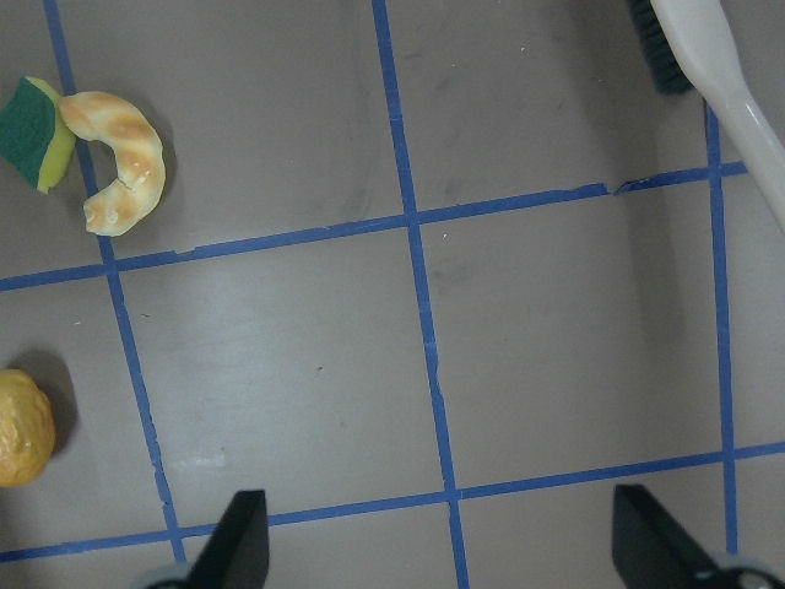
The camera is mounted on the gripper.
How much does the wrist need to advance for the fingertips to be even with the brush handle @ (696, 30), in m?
Approximately 0.233 metres

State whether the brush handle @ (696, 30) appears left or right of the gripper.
Right

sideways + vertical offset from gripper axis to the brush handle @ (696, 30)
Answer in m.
Right 0.187 metres and up 0.213 metres

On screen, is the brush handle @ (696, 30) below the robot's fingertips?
No

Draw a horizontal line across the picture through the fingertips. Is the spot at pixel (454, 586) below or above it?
Below

